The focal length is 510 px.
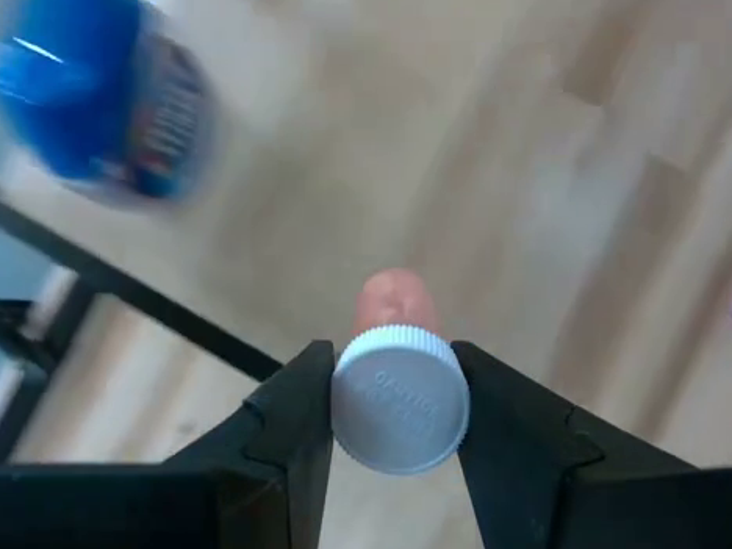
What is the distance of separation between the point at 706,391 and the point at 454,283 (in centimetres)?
18.2

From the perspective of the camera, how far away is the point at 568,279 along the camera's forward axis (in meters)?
0.362

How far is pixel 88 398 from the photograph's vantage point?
1.254ft

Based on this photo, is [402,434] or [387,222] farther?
[387,222]

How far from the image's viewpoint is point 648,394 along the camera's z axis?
34.6 centimetres

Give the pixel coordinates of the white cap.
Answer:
(398, 402)

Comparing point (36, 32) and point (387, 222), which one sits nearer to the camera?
point (36, 32)

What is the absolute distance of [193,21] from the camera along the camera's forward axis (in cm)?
29.8

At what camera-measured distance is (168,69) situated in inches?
6.94

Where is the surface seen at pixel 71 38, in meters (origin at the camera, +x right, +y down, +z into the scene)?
(-0.090, -0.072, 0.152)

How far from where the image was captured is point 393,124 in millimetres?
368

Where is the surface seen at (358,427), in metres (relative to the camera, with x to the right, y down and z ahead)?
(-0.001, 0.028, 0.093)

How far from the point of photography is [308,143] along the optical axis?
1.011 feet

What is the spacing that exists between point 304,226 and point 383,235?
6.7 centimetres

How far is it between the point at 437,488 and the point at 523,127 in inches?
10.57

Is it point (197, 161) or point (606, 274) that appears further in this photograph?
point (606, 274)

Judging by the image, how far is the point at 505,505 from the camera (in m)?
0.076

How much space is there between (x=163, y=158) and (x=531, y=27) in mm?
319

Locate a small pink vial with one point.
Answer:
(393,299)
